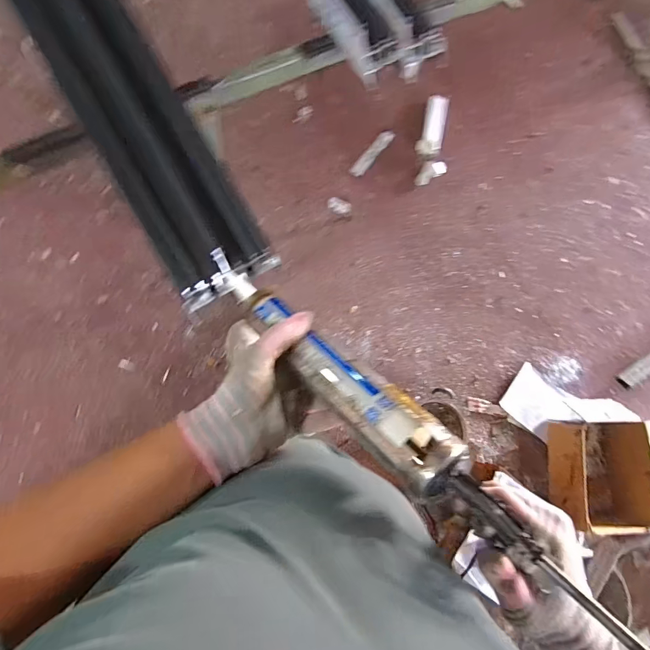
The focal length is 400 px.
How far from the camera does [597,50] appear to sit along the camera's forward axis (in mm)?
1691

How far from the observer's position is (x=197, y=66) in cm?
155.4

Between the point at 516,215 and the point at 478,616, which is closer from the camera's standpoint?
the point at 478,616

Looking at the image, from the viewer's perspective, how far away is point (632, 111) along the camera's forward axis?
1771 mm

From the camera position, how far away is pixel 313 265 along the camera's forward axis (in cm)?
154.1

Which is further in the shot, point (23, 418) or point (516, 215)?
point (516, 215)

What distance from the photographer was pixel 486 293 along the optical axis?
1566mm

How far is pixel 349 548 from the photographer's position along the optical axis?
25.1cm

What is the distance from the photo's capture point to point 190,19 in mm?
1498

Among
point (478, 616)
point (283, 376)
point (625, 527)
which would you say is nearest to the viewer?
point (478, 616)

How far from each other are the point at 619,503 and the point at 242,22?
2340 millimetres

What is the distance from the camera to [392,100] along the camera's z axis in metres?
1.592

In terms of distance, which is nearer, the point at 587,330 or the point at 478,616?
the point at 478,616

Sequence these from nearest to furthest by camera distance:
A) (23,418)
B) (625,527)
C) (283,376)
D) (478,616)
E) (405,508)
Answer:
(478,616), (405,508), (283,376), (23,418), (625,527)

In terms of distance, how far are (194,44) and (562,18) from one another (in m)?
1.499

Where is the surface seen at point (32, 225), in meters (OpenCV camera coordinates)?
(-0.992, -0.338, 1.364)

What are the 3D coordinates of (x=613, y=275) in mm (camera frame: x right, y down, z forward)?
(1217, -210, 1699)

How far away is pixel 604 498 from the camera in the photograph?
1.563 meters

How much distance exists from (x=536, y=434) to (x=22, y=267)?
1.962 meters

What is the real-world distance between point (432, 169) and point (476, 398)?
3.009ft

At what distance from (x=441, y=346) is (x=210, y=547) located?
1.423m

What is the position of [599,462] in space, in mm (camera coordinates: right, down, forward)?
(1066, 534, 1563)

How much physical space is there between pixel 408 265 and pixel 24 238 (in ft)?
4.450
